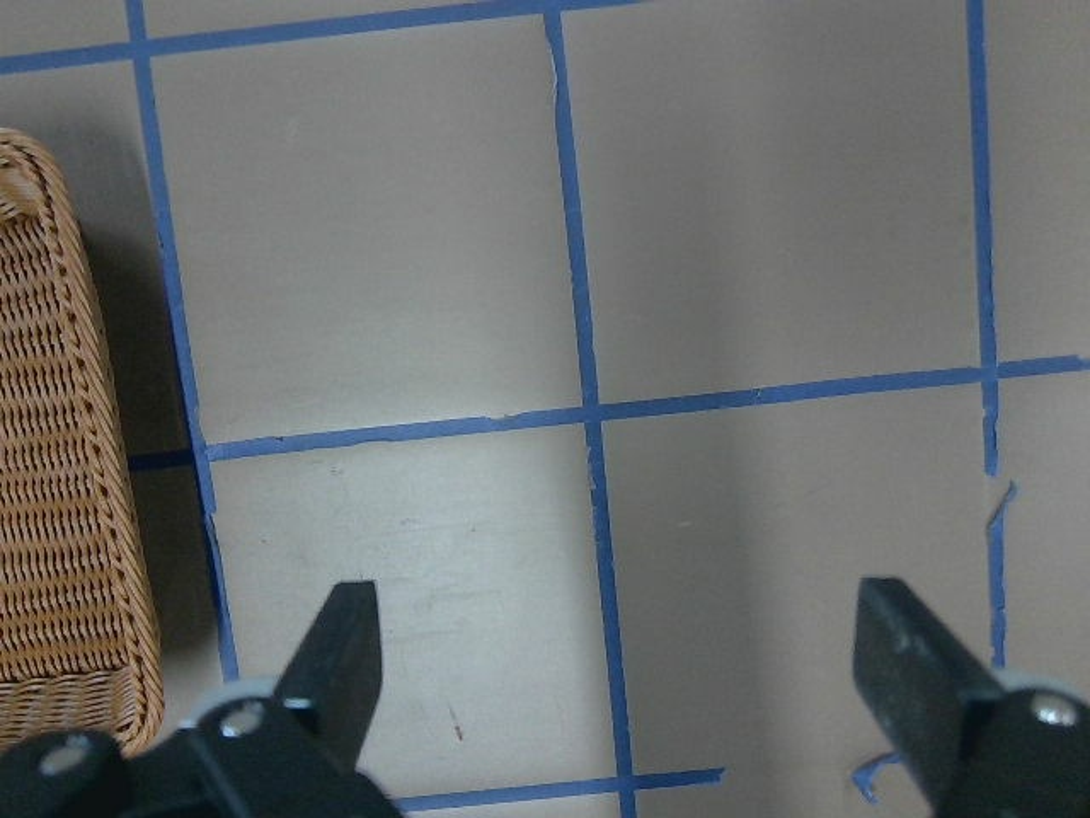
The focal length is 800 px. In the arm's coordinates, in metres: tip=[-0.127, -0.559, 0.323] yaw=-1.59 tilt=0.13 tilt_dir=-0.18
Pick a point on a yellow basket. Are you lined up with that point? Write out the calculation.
Yellow basket: pixel (77, 614)
Spot straight below the gripper: (580, 427)
Error right in the image ≈ -0.296 m
Error up in the image ≈ -0.105 m
Image right, in the arm's axes = (cos(yaw), sin(yaw)) = (cos(-1.59), sin(-1.59)) = (-0.019, -1.000)
Image up, in the arm's axes = (-sin(yaw), cos(yaw)) = (1.000, -0.019)
Move = error right · image right + error up · image up = -0.296 · (-0.019, -1.000) + (-0.105) · (1.000, -0.019) = (-0.099, 0.298) m
Target = tip + move = (-0.127, -0.559) + (-0.099, 0.298) = (-0.226, -0.261) m
Length of the move = √((-0.099)² + 0.298²) = 0.314 m
Lined up (within 0.02 m)? 0.314 ≥ 0.02, so no
